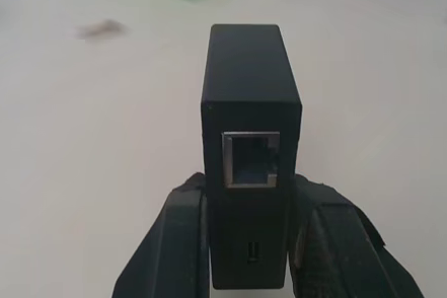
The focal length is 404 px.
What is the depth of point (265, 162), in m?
0.082
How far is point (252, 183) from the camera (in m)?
0.084
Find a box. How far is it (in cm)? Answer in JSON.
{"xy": [252, 112], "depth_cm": 7.8}
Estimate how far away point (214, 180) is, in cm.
8.4
